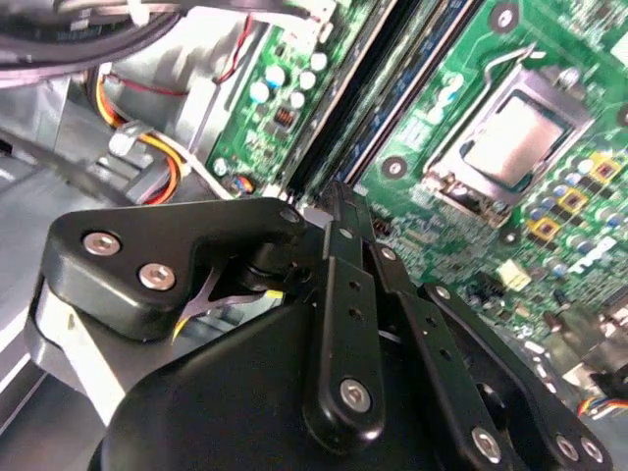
Input: Compared with pixel 552,114, is pixel 503,363 farther from the camera?
Options: Yes | No
Output: No
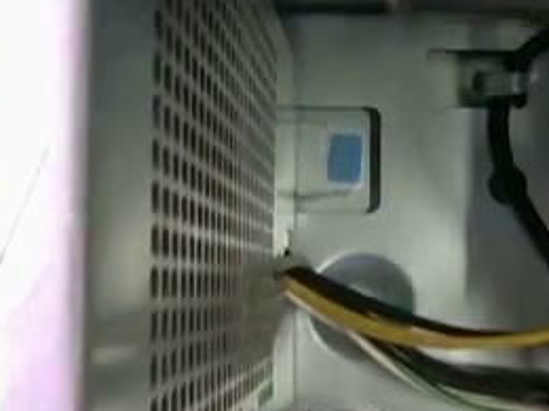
Input: Compared with pixel 387,74, is pixel 157,100 farther from the camera?
Options: No | Yes
Output: No
